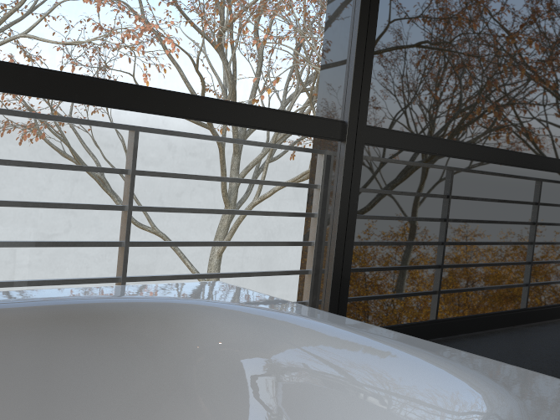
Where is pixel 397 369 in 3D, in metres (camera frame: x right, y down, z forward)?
(0.24, 0.32, 1.48)

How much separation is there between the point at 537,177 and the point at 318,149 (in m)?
4.81

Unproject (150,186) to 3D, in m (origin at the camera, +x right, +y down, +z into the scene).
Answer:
(-0.75, -0.14, 4.38)

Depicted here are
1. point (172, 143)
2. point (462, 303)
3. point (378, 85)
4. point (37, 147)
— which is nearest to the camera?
point (462, 303)

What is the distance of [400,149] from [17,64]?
1.59m

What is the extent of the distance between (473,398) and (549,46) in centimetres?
180

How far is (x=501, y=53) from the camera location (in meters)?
2.83

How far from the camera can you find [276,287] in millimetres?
5109

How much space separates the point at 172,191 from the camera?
14.7 feet

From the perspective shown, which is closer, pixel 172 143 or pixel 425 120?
pixel 425 120

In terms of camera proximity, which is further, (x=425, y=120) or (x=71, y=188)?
(x=71, y=188)

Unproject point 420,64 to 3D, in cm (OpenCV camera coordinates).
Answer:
(59, -62, 311)

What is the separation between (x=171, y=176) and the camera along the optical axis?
6238 mm

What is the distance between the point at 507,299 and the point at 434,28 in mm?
1152

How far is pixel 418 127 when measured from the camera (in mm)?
3106

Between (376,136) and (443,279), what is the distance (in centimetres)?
71

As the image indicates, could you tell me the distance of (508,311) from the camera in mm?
2770

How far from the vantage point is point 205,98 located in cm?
280

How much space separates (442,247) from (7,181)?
2.22m

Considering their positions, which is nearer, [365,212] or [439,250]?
[439,250]

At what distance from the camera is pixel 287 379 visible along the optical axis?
1.65 m

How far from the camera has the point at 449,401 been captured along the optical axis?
1.32 meters

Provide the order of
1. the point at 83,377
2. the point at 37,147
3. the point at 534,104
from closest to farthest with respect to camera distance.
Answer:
the point at 83,377, the point at 534,104, the point at 37,147
